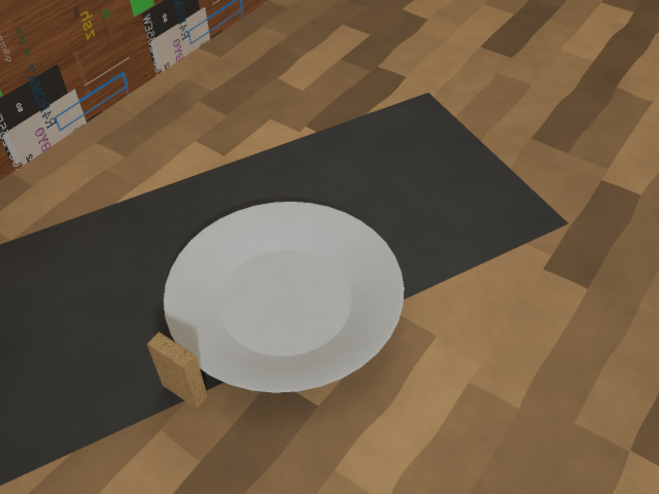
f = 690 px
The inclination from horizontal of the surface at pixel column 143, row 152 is 0 degrees.
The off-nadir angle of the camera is 41 degrees.
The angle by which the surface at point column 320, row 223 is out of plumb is 64 degrees.
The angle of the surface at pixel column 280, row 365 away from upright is 65 degrees.
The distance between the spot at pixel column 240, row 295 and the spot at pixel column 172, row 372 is 4 inches.
